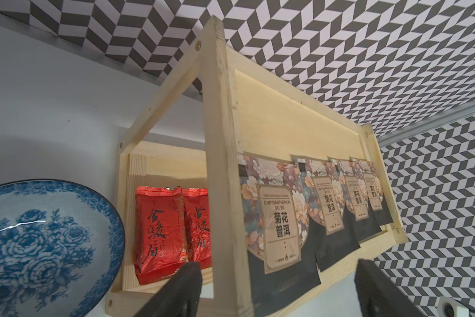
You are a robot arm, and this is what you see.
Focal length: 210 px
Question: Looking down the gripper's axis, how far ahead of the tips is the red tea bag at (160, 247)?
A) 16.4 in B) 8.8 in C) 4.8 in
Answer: C

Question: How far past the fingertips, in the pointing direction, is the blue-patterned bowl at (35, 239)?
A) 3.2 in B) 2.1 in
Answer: A

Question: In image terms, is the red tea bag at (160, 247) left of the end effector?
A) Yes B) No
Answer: A

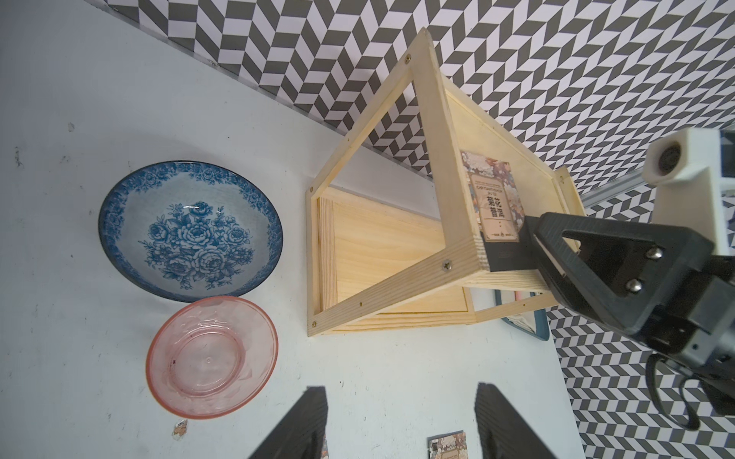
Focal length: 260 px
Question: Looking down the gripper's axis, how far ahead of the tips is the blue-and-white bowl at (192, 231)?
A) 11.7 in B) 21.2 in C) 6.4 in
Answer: C

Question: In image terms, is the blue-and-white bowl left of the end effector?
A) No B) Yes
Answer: B

